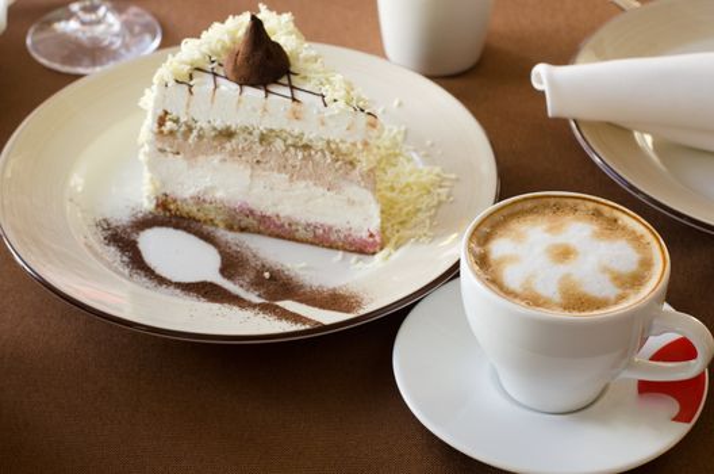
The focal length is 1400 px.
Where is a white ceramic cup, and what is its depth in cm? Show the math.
Pixel: (575, 341)
Opposite edges: (469, 320), (710, 355)
Span in the image = √((710 − 469)² + (355 − 320)²) = 244 px
Actual span ≈ 9.8 cm
Distance from the camera = focal length × actual span / span in the image = 1400 × 9.8 / 244 = 56.2 cm
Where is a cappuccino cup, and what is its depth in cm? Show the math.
Pixel: (571, 298)
Opposite edges: (468, 230), (690, 377)
Span in the image = √((690 − 468)² + (377 − 230)²) = 266 px
Actual span ≈ 10.8 cm
Distance from the camera = focal length × actual span / span in the image = 1400 × 10.8 / 266 = 56.8 cm
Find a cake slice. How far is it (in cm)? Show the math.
Pixel: (261, 138)
Opposite edges: (161, 68), (380, 222)
Span in the image = √((380 − 161)² + (222 − 68)²) = 268 px
Actual span ≈ 14.0 cm
Distance from the camera = focal length × actual span / span in the image = 1400 × 14.0 / 268 = 73.1 cm
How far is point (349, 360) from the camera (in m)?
0.625
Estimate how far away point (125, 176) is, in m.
0.757
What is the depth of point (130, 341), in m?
0.638
